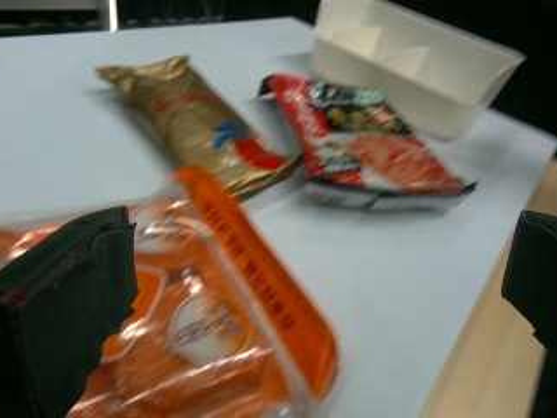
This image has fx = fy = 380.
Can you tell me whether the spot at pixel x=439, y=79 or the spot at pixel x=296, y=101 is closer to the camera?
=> The spot at pixel x=296, y=101.
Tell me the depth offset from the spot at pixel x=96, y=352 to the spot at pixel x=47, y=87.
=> Roughly 26.9 centimeters.
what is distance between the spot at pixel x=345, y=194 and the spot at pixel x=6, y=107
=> Roughly 27.8 centimeters.
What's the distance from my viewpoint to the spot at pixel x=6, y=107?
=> Roughly 30.3 centimeters.
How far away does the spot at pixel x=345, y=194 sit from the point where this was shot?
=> Roughly 27.3 centimeters.
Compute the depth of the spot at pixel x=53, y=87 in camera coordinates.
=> Roughly 34.2 centimeters.
